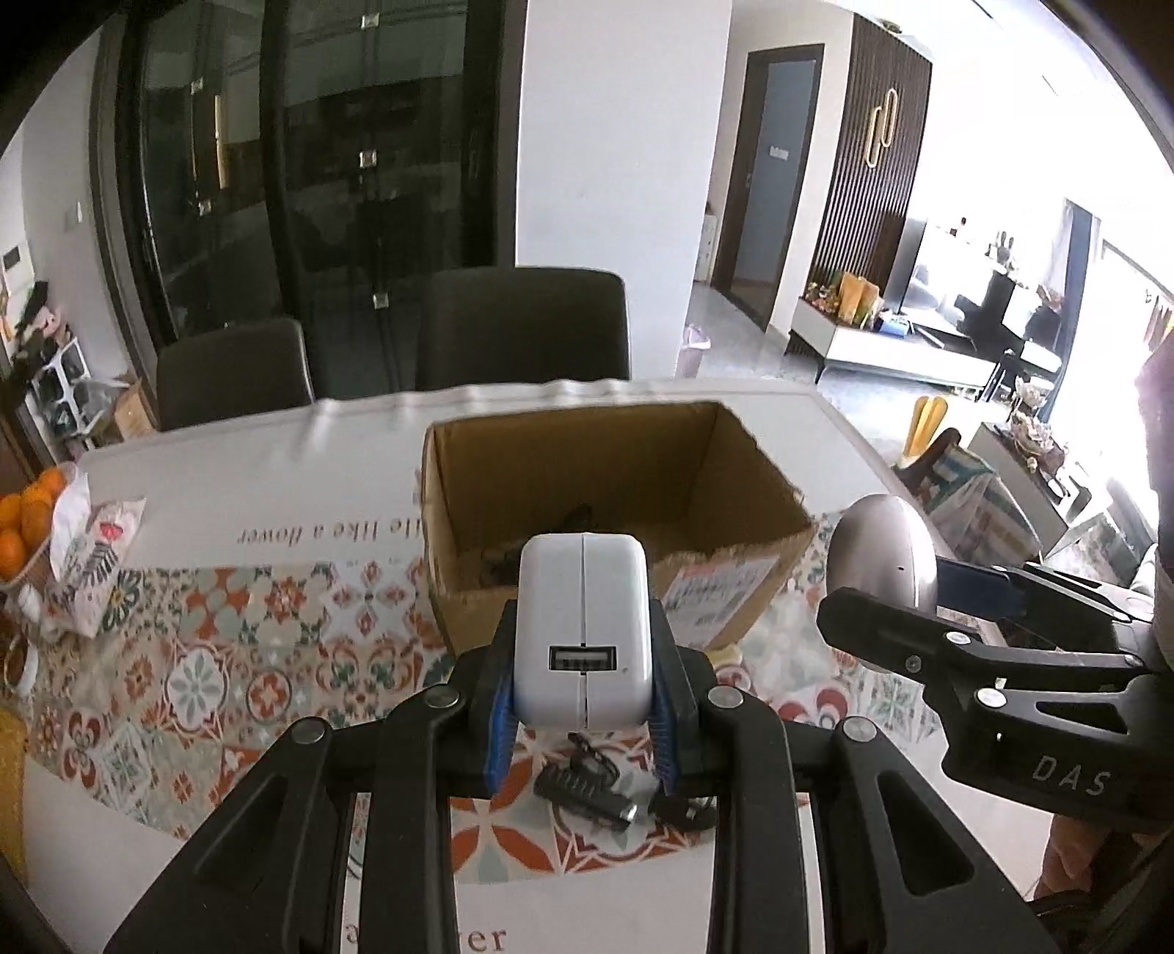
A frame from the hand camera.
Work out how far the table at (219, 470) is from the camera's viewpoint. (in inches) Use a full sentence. The distance between the lens and the table at (219, 470) is 18.7 inches.
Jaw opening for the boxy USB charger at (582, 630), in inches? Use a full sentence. The span of the boxy USB charger at (582, 630) from edge to edge is 1.1 inches.
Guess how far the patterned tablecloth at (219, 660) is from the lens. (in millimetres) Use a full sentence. The patterned tablecloth at (219, 660) lies at roughly 301 millimetres from the camera.
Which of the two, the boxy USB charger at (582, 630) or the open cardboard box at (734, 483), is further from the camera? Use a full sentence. Given the boxy USB charger at (582, 630) and the open cardboard box at (734, 483), the farther one from the lens is the open cardboard box.
